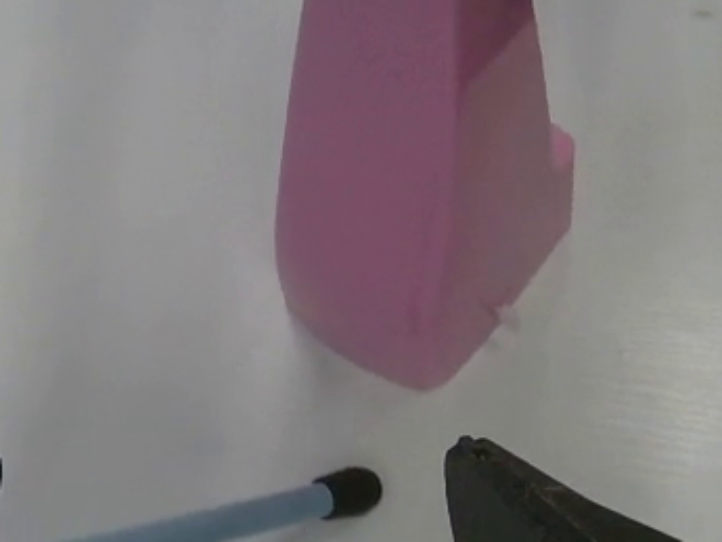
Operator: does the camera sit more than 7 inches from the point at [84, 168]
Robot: yes
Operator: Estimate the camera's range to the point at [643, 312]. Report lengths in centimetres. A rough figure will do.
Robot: 36
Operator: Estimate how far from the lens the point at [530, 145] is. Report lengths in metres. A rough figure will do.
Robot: 0.28
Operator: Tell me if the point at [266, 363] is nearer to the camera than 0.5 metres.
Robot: yes
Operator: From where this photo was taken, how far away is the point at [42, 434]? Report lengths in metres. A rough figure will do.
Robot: 0.35
